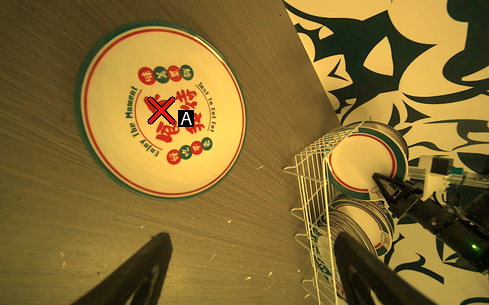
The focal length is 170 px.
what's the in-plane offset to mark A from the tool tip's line Left: 4.2 inches and up: 1.3 inches
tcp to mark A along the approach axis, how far 5.5 inches
